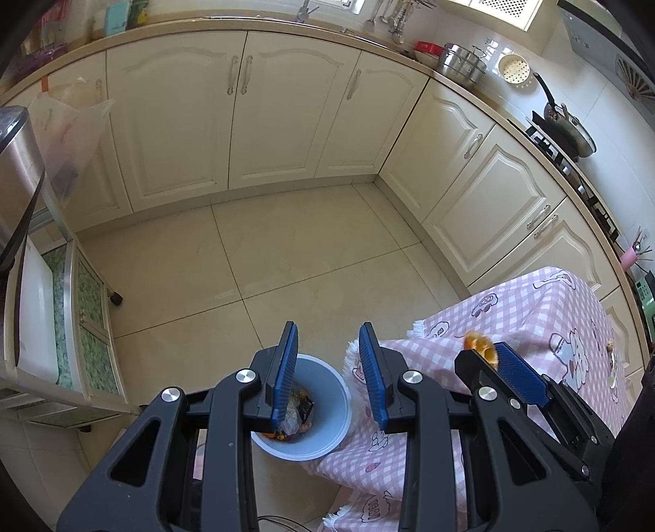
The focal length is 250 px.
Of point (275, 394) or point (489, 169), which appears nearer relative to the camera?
point (275, 394)

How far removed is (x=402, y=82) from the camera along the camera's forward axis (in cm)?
87.5

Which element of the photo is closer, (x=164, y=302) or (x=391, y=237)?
(x=164, y=302)

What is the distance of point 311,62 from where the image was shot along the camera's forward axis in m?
0.659

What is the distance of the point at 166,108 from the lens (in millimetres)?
556

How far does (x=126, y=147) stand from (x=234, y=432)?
3.078 feet

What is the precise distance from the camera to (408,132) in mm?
1137

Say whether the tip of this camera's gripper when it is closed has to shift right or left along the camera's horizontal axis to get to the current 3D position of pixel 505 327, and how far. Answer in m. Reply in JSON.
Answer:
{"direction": "right", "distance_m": 0.265}

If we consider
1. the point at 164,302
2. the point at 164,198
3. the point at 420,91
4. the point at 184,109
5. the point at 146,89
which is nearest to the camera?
the point at 146,89

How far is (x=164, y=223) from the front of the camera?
90.4 cm

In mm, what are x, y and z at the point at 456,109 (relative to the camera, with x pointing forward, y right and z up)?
(864, 577, 700)

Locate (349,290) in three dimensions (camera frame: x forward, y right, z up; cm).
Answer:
(101.3, 8.9, -9.8)

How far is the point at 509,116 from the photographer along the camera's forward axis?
3.357ft

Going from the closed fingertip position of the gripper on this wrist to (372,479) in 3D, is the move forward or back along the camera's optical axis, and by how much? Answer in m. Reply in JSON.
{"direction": "forward", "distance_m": 0.144}

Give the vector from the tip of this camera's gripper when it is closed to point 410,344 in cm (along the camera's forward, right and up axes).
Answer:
(21.8, 12.3, -8.1)

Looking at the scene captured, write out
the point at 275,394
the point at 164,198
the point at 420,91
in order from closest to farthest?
the point at 275,394
the point at 164,198
the point at 420,91

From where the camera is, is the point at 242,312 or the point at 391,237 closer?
the point at 242,312

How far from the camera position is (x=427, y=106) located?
98.0 centimetres

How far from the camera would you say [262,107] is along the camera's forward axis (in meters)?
0.746

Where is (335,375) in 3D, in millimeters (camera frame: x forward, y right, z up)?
(532, 18, -245)

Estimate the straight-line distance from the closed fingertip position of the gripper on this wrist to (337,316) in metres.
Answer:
0.816

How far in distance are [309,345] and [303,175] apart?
0.780 metres

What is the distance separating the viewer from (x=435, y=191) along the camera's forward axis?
1.129 metres

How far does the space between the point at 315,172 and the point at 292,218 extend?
0.266 meters

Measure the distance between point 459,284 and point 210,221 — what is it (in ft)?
3.948

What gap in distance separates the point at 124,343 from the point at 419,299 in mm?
1205

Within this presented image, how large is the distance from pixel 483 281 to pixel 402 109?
0.913 m
